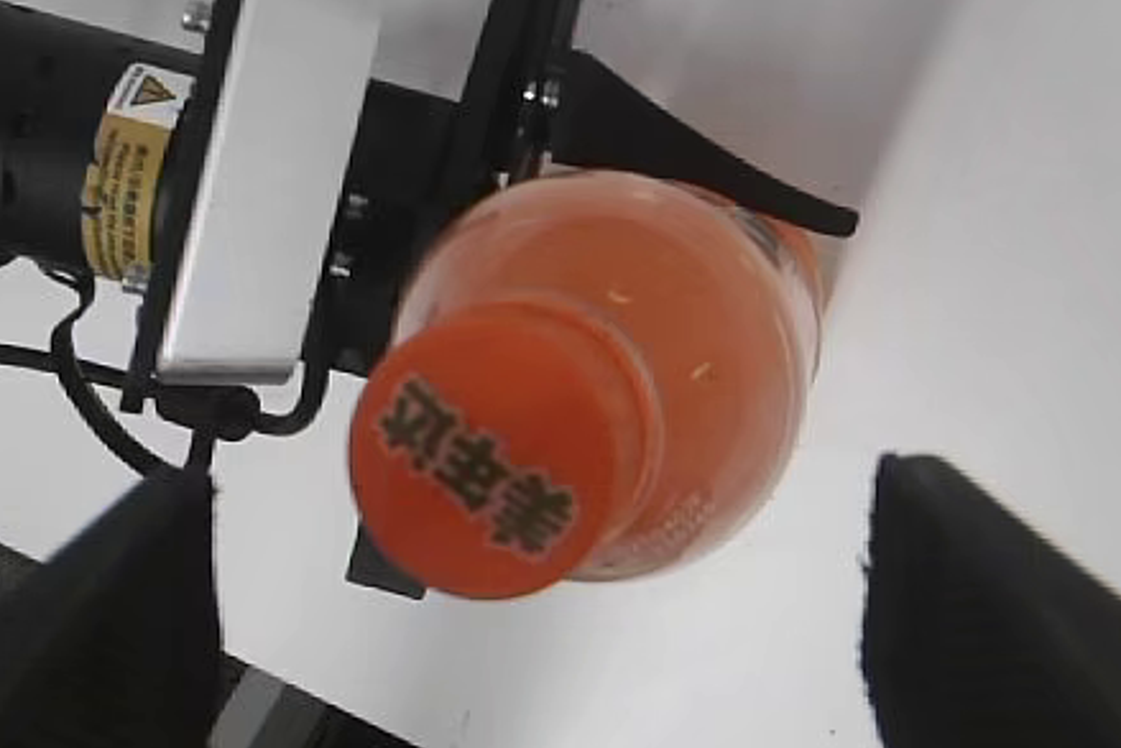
Question: Is the x-value of the label @ (146, 100) larger than that of the bottle @ (583, 404) in the image?
Answer: No

Question: Which way in the image would the label @ (146, 100) need to slide to cover the bottle @ (583, 404), left or right?
Answer: Right

Question: Would the label @ (146, 100) need a longer hook than the bottle @ (583, 404) to pull it in to the camera?
Answer: Yes

